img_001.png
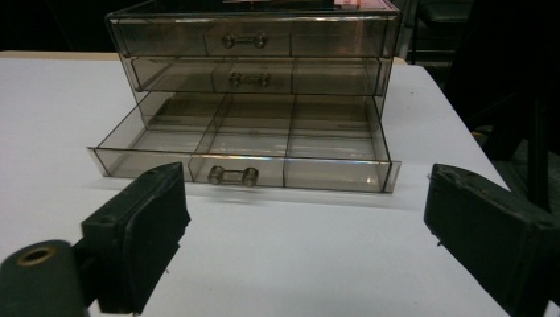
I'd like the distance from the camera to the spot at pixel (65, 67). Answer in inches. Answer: The distance from the camera to the spot at pixel (65, 67) is 17.8 inches.
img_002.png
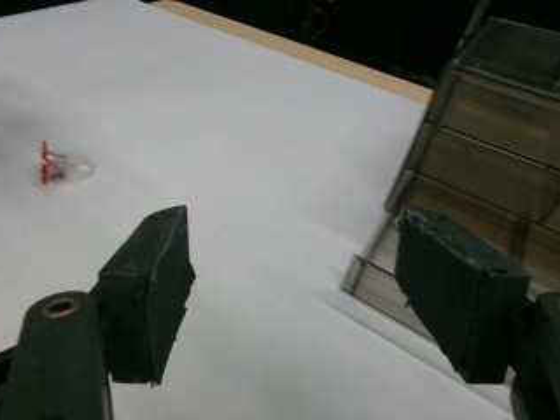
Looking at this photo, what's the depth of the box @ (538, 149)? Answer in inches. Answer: The camera sees the box @ (538, 149) at a depth of 7.8 inches.
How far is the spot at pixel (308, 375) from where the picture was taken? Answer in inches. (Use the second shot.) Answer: The camera's distance to the spot at pixel (308, 375) comes out to 6.9 inches.
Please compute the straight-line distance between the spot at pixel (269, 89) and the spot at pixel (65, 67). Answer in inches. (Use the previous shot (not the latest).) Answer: Between the spot at pixel (269, 89) and the spot at pixel (65, 67), the distance is 15.6 inches.
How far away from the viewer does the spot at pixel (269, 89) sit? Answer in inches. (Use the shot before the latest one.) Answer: The camera depth at the spot at pixel (269, 89) is 9.9 inches.
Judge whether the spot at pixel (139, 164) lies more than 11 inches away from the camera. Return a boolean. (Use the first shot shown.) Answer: false
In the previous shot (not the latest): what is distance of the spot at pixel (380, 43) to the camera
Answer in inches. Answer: The distance from the camera to the spot at pixel (380, 43) is 8.7 inches.
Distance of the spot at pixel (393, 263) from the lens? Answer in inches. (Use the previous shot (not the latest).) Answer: Looking through the camera, the spot at pixel (393, 263) is about 6.4 inches away.
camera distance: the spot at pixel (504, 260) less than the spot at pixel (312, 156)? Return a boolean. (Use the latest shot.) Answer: true
